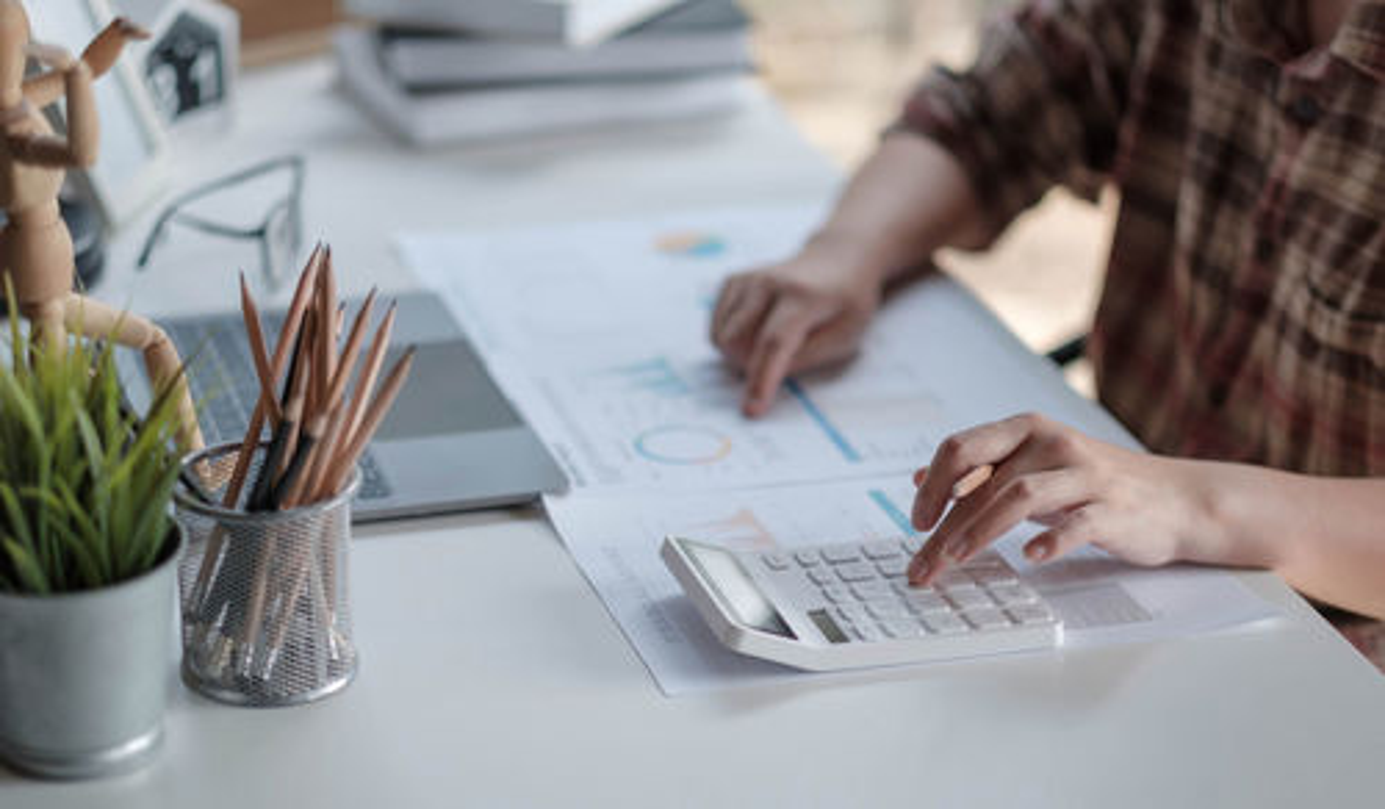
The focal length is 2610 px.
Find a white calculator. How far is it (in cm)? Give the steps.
Location: (860, 605)
Edges: (680, 583), (1062, 624)
Apparent size = sqrt((1062 - 680)**2 + (624 - 583)**2) = 384 px
True size ~ 20.1 cm
Depth = focal length * true size / apparent size = 2610 * 20.1 / 384 = 136.6 cm
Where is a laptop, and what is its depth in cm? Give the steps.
Location: (416, 436)
Edges: (117, 353), (566, 480)
Apparent size = sqrt((566 - 117)**2 + (480 - 353)**2) = 467 px
True size ~ 27.1 cm
Depth = focal length * true size / apparent size = 2610 * 27.1 / 467 = 151.5 cm
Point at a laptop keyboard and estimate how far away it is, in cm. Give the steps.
Location: (239, 386)
Edges: (167, 325), (383, 497)
Apparent size = sqrt((383 - 167)**2 + (497 - 325)**2) = 276 px
True size ~ 16.3 cm
Depth = focal length * true size / apparent size = 2610 * 16.3 / 276 = 154.1 cm
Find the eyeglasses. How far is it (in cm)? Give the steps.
Location: (264, 234)
Edges: (150, 231), (300, 214)
Apparent size = sqrt((300 - 150)**2 + (231 - 214)**2) = 151 px
True size ~ 10.0 cm
Depth = focal length * true size / apparent size = 2610 * 10.0 / 151 = 172.8 cm
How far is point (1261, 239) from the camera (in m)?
1.748
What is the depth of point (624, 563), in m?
1.426
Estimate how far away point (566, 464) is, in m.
1.527
